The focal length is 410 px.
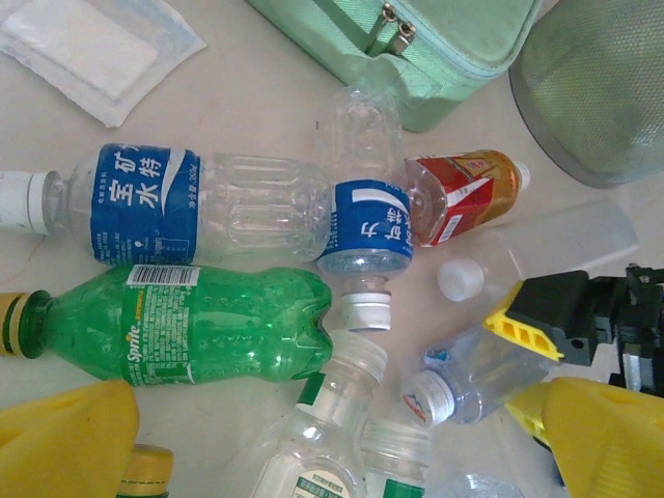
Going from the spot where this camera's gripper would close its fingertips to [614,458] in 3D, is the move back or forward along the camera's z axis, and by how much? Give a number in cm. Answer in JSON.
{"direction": "back", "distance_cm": 2.2}

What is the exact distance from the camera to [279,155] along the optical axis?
299mm

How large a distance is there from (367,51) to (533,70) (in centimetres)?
22.7

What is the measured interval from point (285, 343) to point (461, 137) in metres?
0.286

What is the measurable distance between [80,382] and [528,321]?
24.8 cm

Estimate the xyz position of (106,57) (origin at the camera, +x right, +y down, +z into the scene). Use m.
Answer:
(-0.146, -0.124, 0.261)

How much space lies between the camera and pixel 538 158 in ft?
1.421

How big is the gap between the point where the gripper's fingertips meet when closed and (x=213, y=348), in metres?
0.109

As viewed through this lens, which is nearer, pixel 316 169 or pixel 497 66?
pixel 316 169

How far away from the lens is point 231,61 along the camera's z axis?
30.5cm

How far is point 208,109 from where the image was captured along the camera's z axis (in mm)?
286

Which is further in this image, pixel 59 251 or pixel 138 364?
pixel 59 251

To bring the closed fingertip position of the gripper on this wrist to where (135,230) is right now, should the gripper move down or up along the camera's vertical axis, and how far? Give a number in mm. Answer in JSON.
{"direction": "up", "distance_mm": 43}

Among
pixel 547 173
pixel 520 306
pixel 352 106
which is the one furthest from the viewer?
pixel 547 173

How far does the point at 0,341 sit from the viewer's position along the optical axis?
7.11 inches

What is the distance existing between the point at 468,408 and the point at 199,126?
26.1 cm

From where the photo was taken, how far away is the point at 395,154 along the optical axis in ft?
0.885

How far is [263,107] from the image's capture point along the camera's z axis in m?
0.305

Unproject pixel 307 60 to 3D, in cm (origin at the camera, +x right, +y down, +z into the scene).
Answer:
(-2.1, -15.6, 33.7)

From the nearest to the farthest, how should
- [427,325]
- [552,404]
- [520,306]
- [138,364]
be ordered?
[552,404], [138,364], [520,306], [427,325]

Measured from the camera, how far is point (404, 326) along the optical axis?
301 millimetres

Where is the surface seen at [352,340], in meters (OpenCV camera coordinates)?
(0.011, 0.053, 0.234)

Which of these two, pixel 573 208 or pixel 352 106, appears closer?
pixel 352 106

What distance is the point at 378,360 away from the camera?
23.4 centimetres

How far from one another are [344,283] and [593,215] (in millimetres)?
240

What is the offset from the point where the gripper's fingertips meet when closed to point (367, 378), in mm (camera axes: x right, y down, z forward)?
(18, 38, 136)

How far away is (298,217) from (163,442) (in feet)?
0.463
